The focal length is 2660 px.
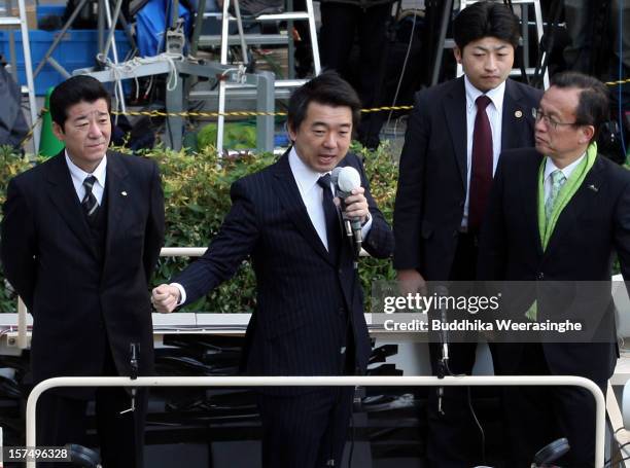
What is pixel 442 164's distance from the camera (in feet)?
35.4

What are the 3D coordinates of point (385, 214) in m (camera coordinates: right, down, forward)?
(0.36, -0.10, 13.55)

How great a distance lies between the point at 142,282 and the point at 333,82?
1.36 meters

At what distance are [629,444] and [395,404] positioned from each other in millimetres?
1843

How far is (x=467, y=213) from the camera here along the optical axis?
1087 cm

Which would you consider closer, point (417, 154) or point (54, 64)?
point (417, 154)

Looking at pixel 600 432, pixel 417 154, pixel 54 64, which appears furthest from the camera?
pixel 54 64

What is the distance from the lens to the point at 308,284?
923 cm

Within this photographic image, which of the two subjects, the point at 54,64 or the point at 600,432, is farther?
the point at 54,64

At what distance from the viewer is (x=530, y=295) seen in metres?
10.3

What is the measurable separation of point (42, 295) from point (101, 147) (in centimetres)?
61

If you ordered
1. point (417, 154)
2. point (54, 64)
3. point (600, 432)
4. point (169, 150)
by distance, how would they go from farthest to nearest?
point (54, 64) > point (169, 150) > point (417, 154) > point (600, 432)

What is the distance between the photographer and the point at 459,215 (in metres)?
10.8

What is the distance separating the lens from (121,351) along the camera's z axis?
32.6 ft

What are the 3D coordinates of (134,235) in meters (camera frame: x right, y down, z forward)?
(-0.67, 0.00, 9.91)

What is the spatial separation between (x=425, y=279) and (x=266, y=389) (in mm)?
1958

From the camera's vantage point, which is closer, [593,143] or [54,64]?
[593,143]

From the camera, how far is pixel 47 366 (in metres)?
9.92

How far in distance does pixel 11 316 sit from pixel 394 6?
9.76 m

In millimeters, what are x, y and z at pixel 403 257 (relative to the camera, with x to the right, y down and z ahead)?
(362, 97, 10945)

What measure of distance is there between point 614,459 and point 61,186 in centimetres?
230

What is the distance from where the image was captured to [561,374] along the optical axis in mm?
10094

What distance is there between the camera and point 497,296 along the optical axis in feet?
34.9
